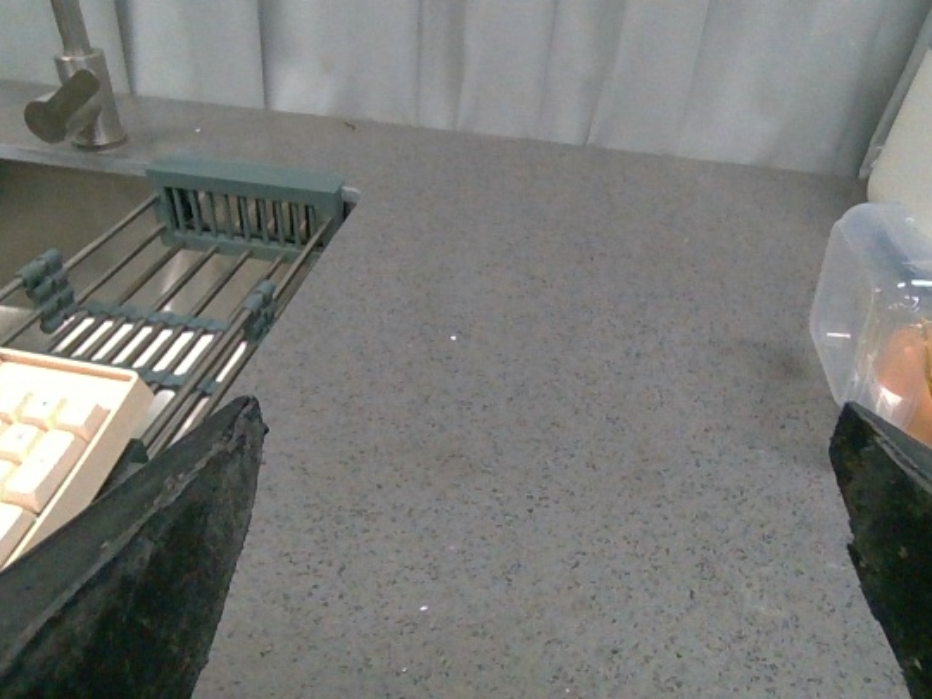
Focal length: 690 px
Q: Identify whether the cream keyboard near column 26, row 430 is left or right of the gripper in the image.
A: My answer: left.
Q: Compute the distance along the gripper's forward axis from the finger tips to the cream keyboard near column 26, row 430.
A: That'd be 16.4 centimetres.
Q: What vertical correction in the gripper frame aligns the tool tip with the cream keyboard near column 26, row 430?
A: The gripper should go 14.6 centimetres down.
